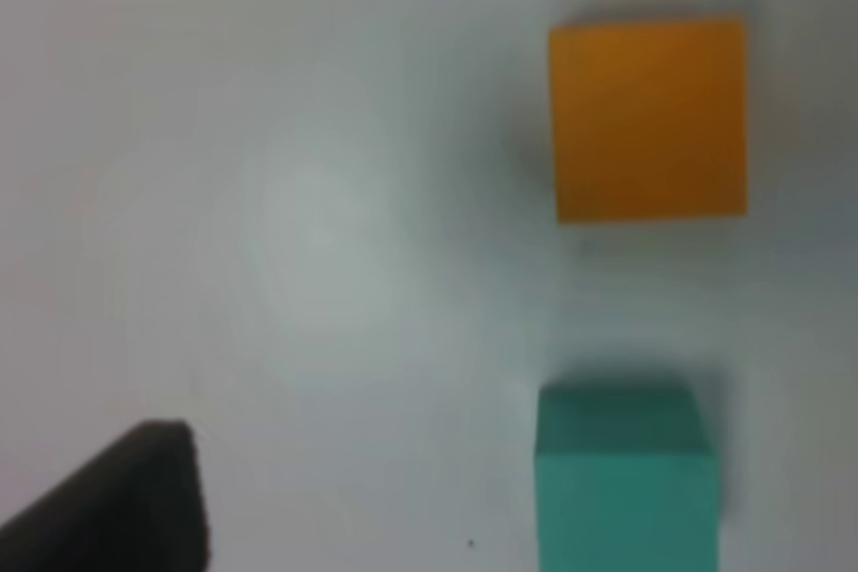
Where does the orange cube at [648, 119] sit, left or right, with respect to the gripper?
right
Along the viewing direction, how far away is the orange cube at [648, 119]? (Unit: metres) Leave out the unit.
0.198
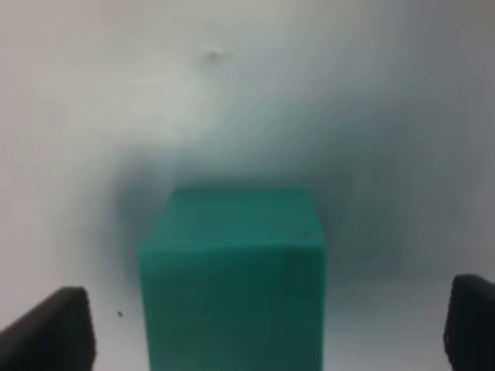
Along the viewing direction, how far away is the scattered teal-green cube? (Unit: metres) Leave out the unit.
0.104
